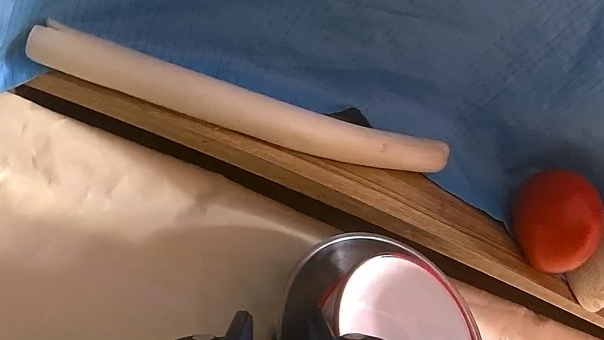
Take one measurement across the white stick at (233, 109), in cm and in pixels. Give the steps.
Real span ≈ 1.9 cm
Edge pixels: (228, 128), (240, 88)
Span in the image = √((240 - 228)² + (128 - 88)²) = 42 px
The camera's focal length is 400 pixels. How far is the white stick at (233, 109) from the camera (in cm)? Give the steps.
Depth = focal length × real span / span in the image = 400 × 1.9 / 42 = 18.1 cm
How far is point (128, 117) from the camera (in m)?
0.178
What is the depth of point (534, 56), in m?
0.188
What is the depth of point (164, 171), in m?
0.217
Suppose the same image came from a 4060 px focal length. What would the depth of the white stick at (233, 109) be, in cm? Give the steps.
Depth = focal length × real span / span in the image = 4060 × 1.9 / 42 = 183.7 cm
